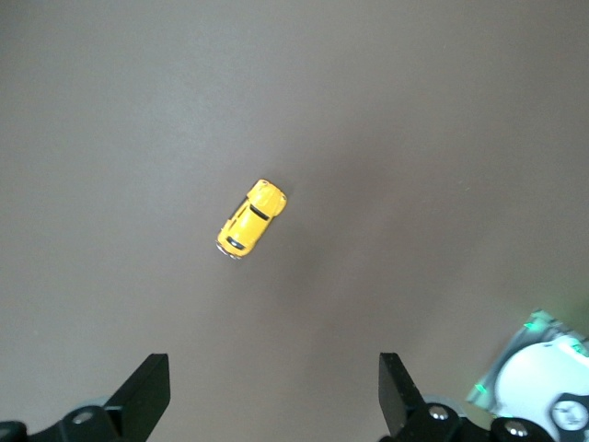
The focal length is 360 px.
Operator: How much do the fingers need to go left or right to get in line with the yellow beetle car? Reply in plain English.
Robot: Should be 1.2 in left.
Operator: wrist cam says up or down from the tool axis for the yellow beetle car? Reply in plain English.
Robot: Move the hand up.
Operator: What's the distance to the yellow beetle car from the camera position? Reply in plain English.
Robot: Its depth is about 17.5 in.
